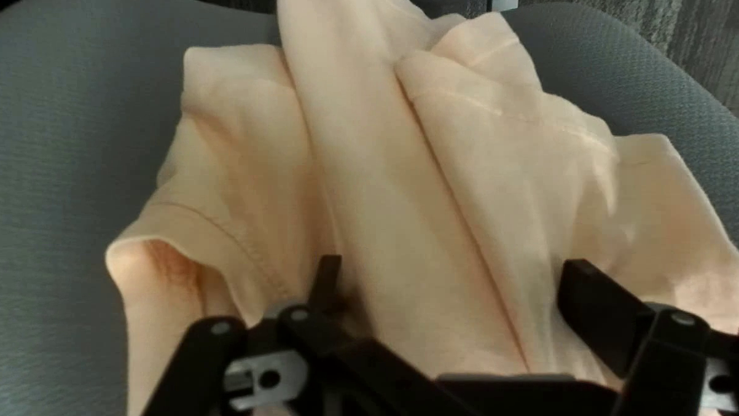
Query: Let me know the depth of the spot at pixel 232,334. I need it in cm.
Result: ~10.6 centimeters
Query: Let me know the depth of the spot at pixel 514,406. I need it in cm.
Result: ~8.8 centimeters
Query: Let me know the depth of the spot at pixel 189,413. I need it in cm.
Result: ~8.2 centimeters
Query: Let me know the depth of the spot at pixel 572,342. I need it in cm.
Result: ~14.7 centimeters
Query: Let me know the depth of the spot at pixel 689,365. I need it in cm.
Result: ~9.2 centimeters
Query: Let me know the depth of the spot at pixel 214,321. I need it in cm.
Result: ~10.9 centimeters
